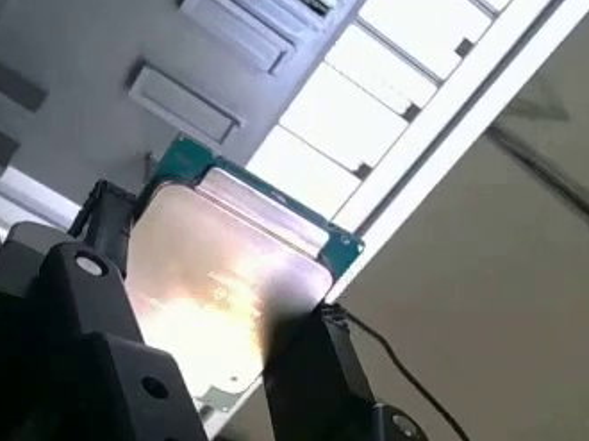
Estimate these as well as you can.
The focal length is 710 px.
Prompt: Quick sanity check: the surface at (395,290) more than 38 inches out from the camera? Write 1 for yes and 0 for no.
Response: 1

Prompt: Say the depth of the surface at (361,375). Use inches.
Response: 5.3

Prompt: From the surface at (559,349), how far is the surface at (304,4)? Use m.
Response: 1.378

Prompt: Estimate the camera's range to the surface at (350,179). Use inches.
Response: 16.0

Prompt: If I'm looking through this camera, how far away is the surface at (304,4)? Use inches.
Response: 13.1

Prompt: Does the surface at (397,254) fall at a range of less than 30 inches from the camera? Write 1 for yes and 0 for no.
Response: 0

